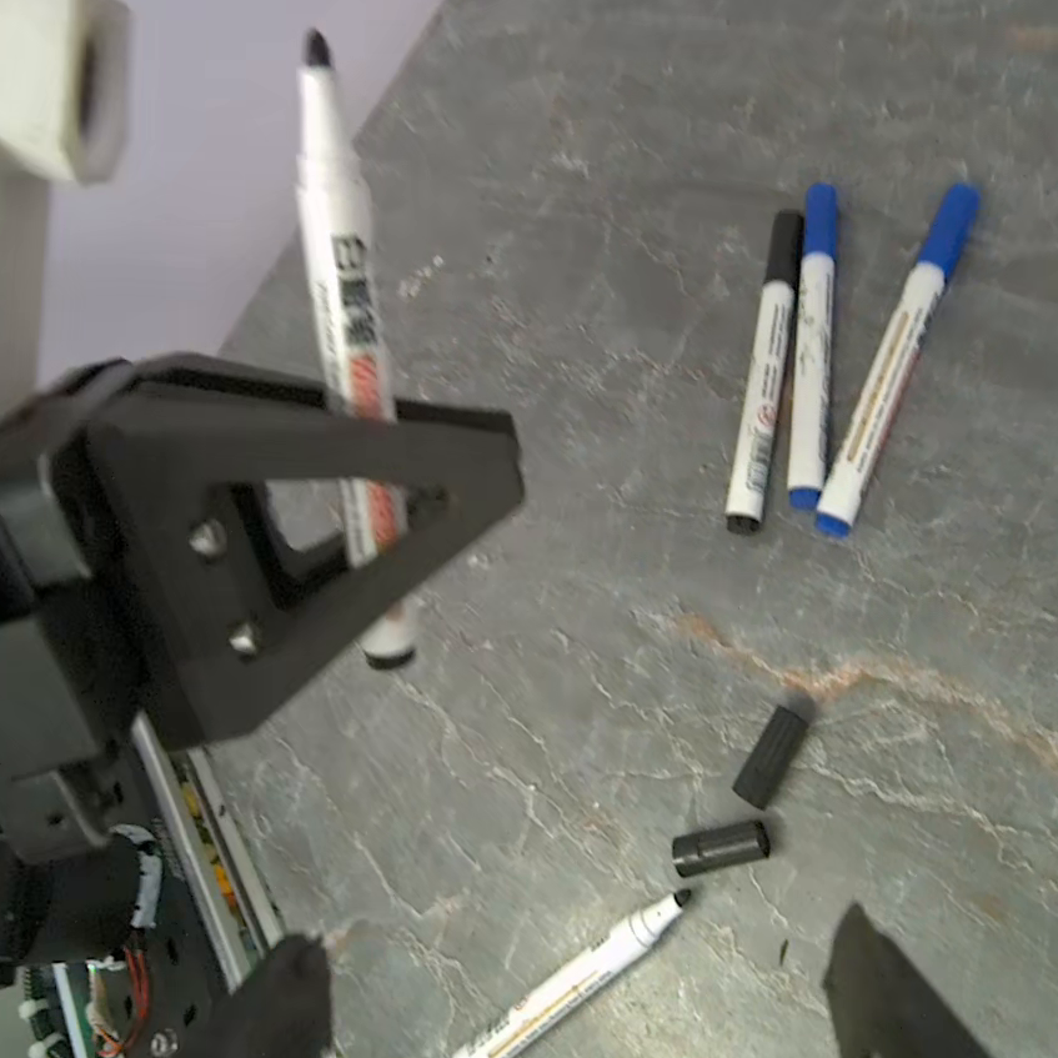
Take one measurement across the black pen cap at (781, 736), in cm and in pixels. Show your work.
Real span ≈ 4.4 cm
Edge pixels: (747, 802), (805, 692)
Apparent span = √((805 − 747)² + (802 − 692)²) = 124 px
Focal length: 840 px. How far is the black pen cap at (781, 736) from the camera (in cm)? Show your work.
Depth = focal length × real span ÷ apparent span = 840 × 4.4 ÷ 124 = 29.8 cm
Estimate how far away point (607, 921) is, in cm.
33.1
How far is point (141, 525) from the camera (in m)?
0.157
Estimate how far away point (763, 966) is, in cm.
29.5
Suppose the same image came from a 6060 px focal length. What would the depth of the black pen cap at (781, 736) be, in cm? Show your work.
Depth = focal length × real span ÷ apparent span = 6060 × 4.4 ÷ 124 = 215.0 cm
